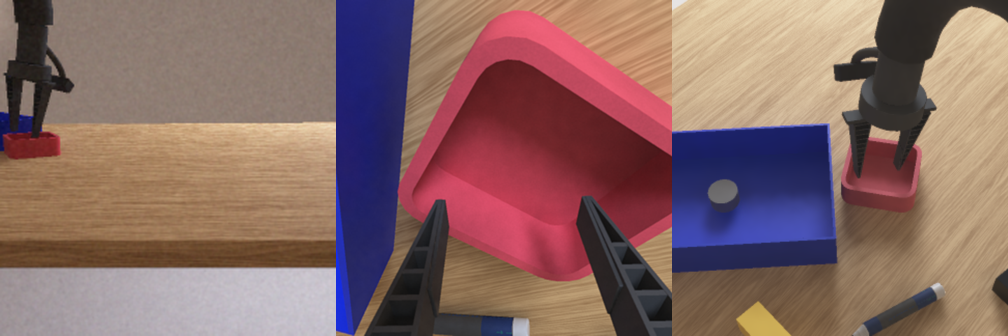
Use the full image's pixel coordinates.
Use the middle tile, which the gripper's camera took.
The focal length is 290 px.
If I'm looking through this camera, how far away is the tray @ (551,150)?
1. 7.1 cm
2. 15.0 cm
2
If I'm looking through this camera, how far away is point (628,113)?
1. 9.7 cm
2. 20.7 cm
1
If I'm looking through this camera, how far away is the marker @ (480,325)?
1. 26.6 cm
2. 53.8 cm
1
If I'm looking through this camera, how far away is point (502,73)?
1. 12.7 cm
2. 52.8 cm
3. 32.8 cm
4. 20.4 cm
1
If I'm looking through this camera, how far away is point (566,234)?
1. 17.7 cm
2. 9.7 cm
1
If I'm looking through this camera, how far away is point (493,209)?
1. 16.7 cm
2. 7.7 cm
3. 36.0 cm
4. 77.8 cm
1
